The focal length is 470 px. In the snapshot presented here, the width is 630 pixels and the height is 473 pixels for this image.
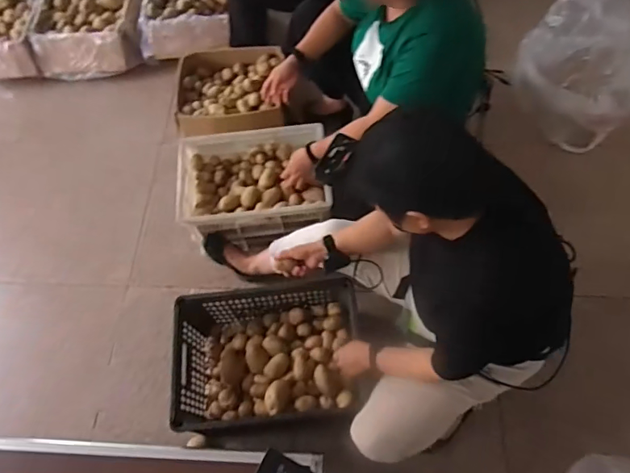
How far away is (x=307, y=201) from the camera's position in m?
1.463

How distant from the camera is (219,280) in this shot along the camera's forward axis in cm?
151.3

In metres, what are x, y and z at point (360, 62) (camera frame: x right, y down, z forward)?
(0.132, -0.499, 1.337)

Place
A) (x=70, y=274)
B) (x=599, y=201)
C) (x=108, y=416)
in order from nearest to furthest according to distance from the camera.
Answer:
(x=108, y=416), (x=70, y=274), (x=599, y=201)

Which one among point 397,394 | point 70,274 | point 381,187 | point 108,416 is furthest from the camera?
point 70,274

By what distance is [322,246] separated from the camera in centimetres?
115.5

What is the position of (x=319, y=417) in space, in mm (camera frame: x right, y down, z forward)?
(13, 474, 1218)

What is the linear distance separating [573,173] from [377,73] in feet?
3.427

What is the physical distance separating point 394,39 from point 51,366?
1.476 meters

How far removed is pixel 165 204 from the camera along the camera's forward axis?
1.702 m

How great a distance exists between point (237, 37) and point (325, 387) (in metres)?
1.250

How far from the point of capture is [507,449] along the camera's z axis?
4.178 feet

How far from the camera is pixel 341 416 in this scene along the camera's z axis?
122.5 cm

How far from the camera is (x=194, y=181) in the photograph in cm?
151.9

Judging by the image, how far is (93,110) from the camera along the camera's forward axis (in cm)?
186.7

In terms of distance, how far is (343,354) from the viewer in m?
1.156

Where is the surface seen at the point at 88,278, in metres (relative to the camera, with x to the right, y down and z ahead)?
(-0.790, 0.148, 1.636)

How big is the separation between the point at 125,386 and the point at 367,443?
80.6 centimetres

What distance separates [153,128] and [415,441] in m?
1.460

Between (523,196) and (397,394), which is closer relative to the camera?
(523,196)

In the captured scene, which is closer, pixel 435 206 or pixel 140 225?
pixel 435 206

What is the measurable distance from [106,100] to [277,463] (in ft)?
5.016

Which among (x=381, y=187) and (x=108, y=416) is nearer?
(x=381, y=187)
